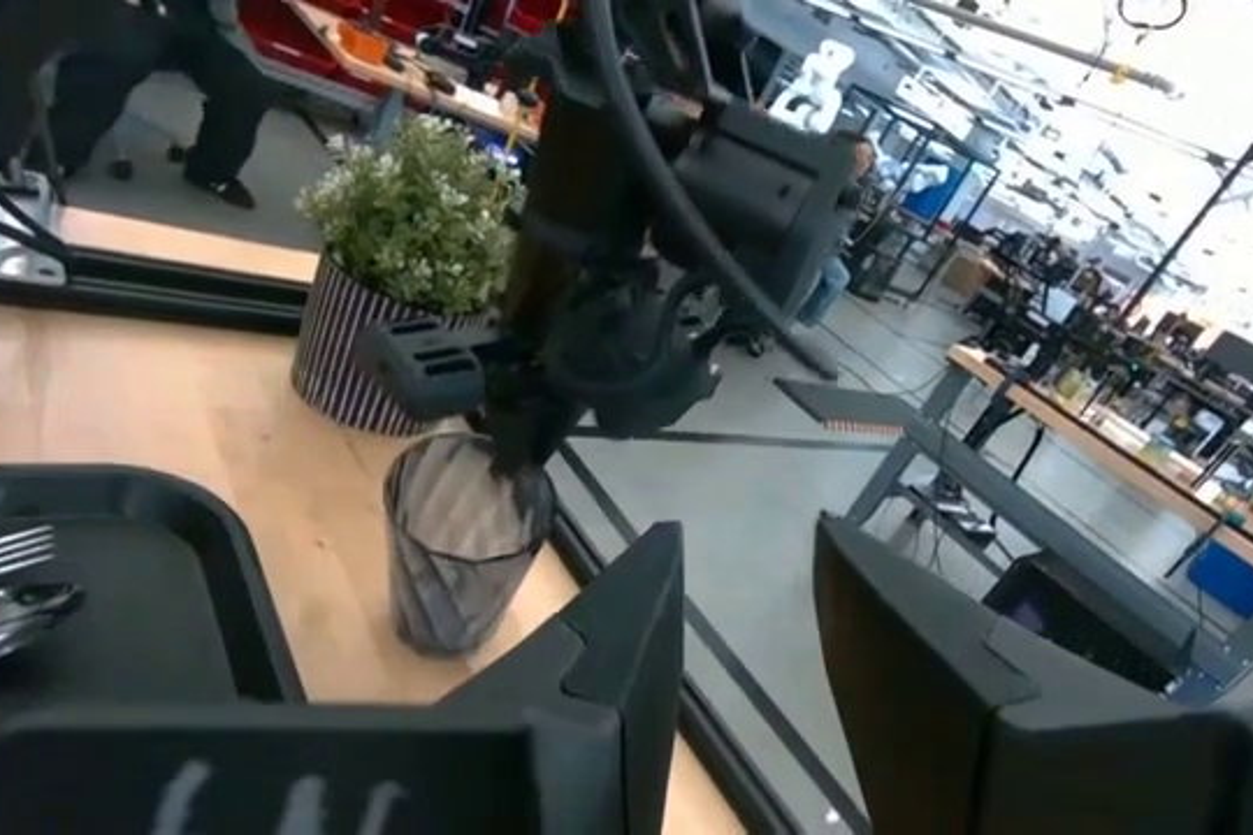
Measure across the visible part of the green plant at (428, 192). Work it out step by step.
Actual size: about 13.6 cm
Endpoints: (375, 288), (464, 130)
Apparent size = sqrt((464 - 375)^2 + (288 - 130)^2) = 181 px
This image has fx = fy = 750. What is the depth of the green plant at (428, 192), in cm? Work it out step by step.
Distance from the camera = focal length * actual size / apparent size = 750 * 13.6 / 181 = 56.4 cm
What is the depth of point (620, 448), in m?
2.84
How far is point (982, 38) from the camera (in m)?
4.70
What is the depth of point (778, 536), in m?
2.79
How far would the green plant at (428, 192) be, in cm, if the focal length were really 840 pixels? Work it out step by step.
Distance from the camera = focal length * actual size / apparent size = 840 * 13.6 / 181 = 63.1 cm
